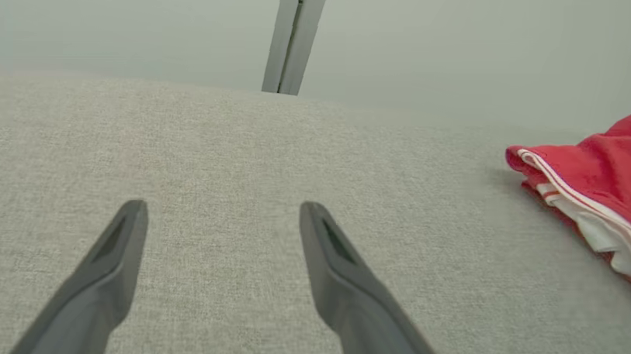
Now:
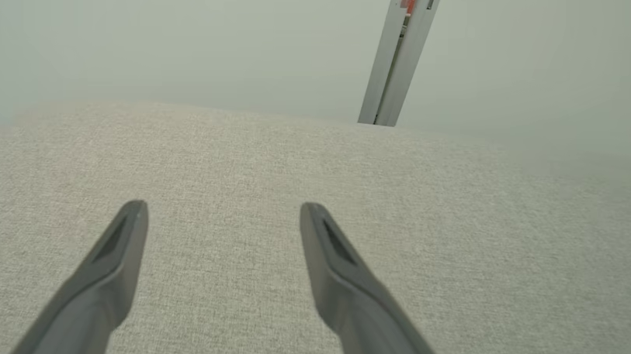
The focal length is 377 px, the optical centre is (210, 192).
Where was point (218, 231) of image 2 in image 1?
[67, 221]
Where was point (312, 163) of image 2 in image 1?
[192, 134]
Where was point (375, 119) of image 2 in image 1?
[278, 87]
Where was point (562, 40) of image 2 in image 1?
[449, 8]
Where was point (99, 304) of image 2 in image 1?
on the gripper
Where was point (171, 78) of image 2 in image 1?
[58, 41]
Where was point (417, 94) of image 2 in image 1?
[318, 61]
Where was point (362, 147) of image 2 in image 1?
[250, 116]
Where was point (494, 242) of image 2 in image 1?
[373, 214]
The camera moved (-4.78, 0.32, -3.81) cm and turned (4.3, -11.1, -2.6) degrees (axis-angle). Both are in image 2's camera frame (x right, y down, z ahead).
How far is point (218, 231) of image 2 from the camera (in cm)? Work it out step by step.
Match in image 1: (67, 221)
Lens distortion: small
With the camera's turn undone = (67, 221) rotated by (-4.3, 11.1, 2.6) degrees = (143, 243)
Parallax in x = 143 - 218 = -75 px
Pixels from centre = 143 - 210 = -67 px
Depth = (focal length × move right - pixels from centre × move ahead) / parallax = (377 × (-4.78) - (-67) × (-3.81)) / (-75) = (-1802.06 - 255.27) / (-75) = -2057.33 / (-75) = 27.4 cm
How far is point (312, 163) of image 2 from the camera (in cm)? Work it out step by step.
Match in image 1: (192, 134)
Lens distortion: small
With the camera's turn undone = (192, 134) rotated by (-4.3, 11.1, 2.6) degrees = (267, 163)
Parallax in x = 267 - 312 = -45 px
Pixels from centre = 267 - 210 = 57 px
Depth = (focal length × move right - pixels from centre × move ahead) / parallax = (377 × (-4.78) - 57 × (-3.81)) / (-45) = (-1802.06 - (-217.17)) / (-45) = -1584.89 / (-45) = 35.2 cm
